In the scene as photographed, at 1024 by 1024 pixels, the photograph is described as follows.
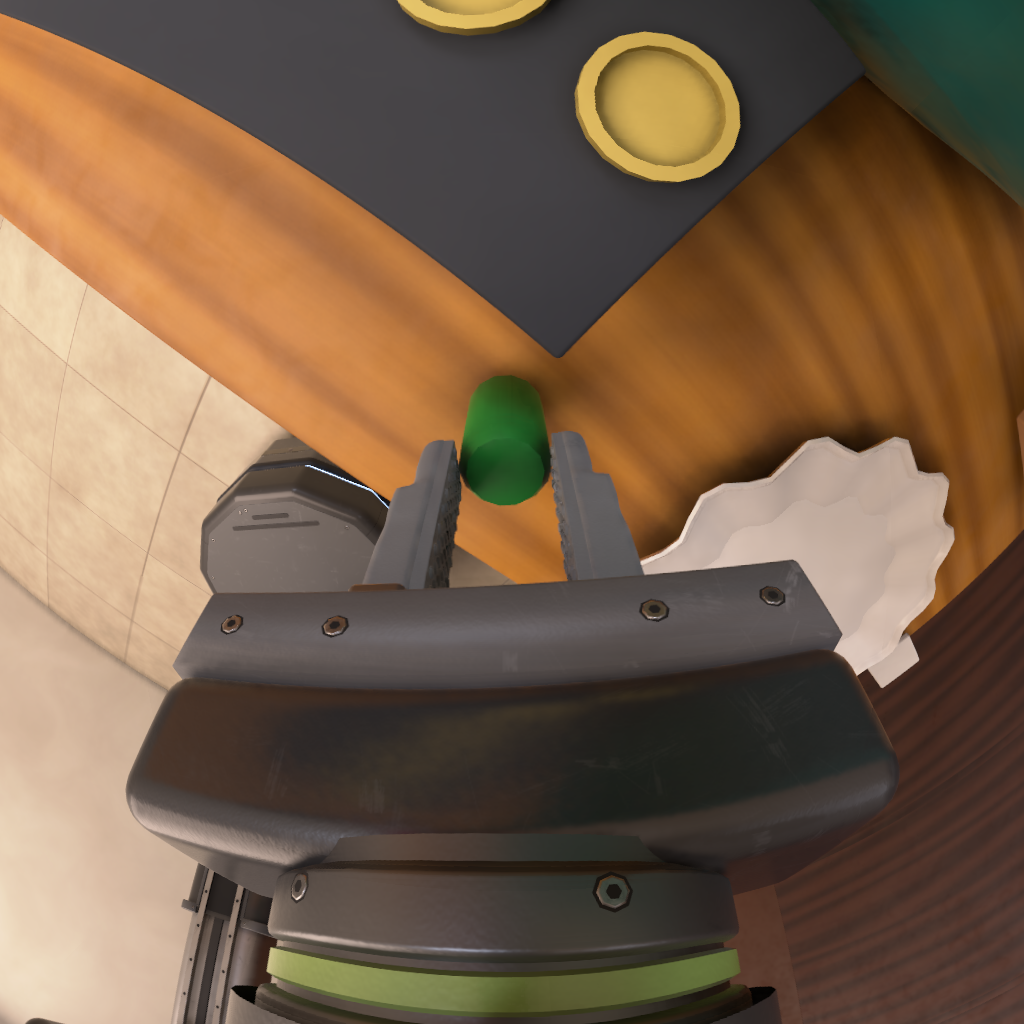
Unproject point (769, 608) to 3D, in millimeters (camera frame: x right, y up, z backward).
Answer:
(41, -15, -68)

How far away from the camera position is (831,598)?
28.5 cm

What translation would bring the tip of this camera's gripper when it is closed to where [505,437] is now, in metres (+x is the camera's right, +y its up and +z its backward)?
(0.000, 0.006, 0.011)

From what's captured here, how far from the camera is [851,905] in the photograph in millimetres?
496

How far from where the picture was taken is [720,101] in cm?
8.2

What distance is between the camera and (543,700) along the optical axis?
0.059 metres

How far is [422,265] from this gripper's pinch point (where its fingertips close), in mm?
91

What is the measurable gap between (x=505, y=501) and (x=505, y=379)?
0.057 m

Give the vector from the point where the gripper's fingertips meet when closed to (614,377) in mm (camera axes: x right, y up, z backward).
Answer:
(48, 43, -43)

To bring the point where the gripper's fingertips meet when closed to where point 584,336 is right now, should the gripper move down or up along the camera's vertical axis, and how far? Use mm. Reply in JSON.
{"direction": "up", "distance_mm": 58}

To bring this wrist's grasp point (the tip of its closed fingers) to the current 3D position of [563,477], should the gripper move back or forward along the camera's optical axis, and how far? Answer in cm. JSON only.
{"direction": "back", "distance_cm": 3.1}

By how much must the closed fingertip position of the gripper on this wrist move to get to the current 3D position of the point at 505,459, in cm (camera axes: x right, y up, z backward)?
(0.0, 0.0, 0.8)

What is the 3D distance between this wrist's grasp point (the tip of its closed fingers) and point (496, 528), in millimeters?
93

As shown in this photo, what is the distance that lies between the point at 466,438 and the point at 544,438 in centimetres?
2.6

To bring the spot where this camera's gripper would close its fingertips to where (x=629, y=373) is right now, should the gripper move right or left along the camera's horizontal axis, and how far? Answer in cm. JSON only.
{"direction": "right", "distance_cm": 5.5}

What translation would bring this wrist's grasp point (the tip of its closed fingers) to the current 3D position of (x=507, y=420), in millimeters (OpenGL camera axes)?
(1, 13, 7)

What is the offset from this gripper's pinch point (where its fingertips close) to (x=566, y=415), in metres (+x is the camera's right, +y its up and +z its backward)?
(0.027, 0.027, -0.054)

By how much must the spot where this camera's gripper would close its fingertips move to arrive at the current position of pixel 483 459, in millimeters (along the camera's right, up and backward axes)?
(-7, 0, 8)

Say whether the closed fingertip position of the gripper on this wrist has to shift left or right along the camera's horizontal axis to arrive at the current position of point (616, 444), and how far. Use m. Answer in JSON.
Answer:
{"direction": "right", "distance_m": 0.052}
